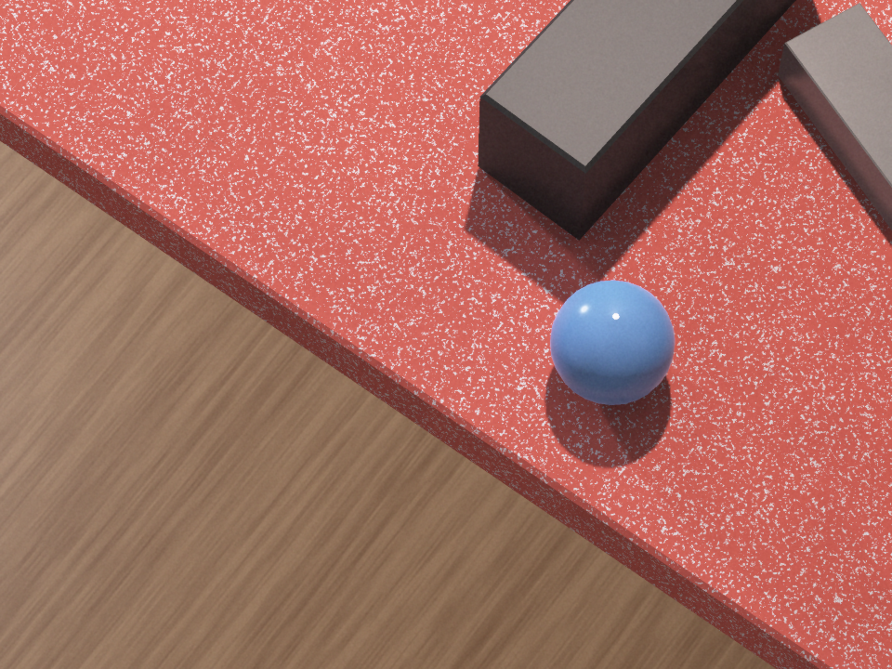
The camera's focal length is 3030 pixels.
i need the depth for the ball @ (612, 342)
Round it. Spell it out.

one hundred two centimetres

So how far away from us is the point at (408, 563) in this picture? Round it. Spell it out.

two hundred one centimetres

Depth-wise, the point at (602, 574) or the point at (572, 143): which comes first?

the point at (572, 143)

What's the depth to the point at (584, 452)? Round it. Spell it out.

one hundred five centimetres

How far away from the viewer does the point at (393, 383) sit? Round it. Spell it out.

one hundred six centimetres

